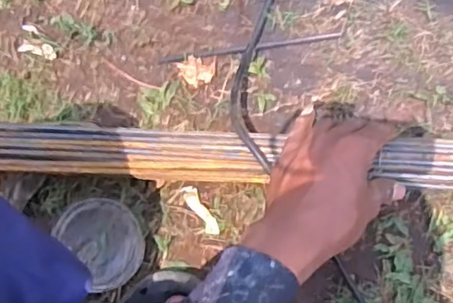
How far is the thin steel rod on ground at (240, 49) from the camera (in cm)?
55.7
